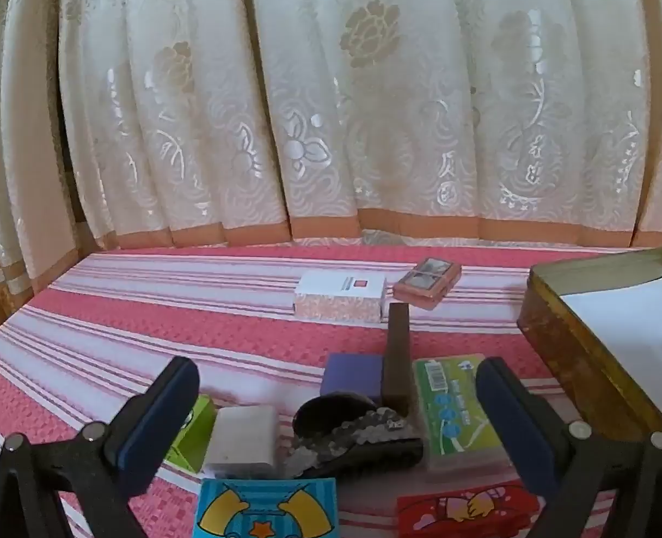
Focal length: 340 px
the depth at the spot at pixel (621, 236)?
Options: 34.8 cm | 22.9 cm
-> 34.8 cm
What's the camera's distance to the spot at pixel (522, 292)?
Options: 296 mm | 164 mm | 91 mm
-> 296 mm
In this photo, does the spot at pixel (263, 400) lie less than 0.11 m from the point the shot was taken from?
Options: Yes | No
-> No
